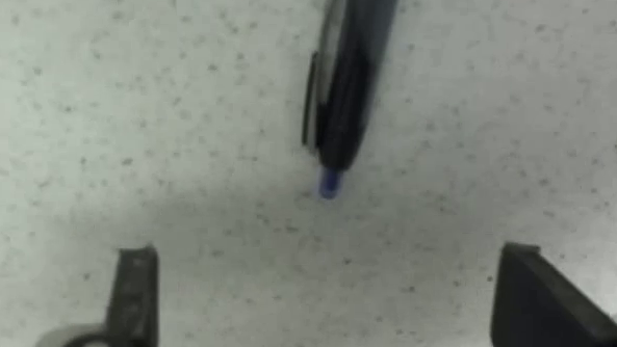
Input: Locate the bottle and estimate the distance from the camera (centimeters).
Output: not in this picture
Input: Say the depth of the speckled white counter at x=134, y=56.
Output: 17 centimetres
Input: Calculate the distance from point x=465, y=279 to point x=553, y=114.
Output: 5 centimetres
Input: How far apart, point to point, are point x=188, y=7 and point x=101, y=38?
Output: 2 centimetres
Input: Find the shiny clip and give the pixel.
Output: x=330, y=43
